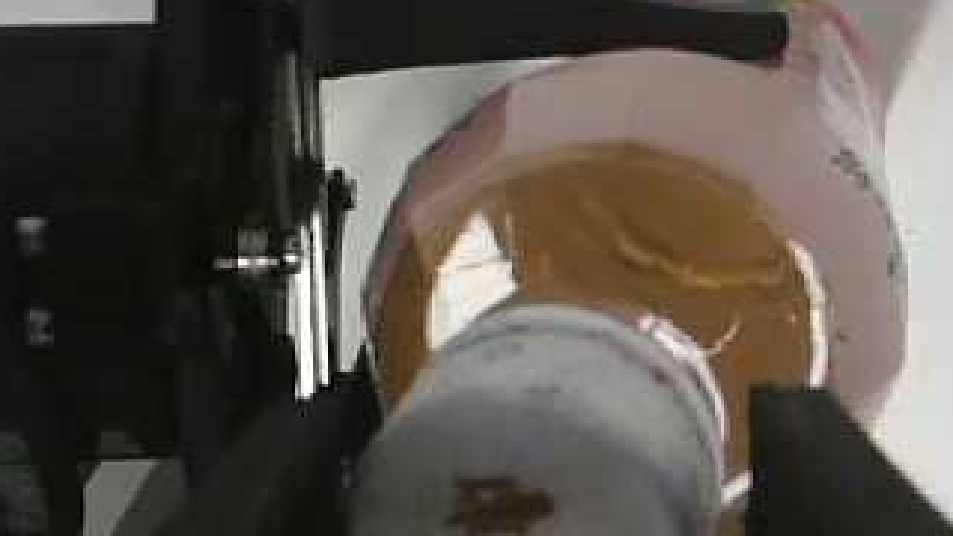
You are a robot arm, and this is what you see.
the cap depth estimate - 4 inches.
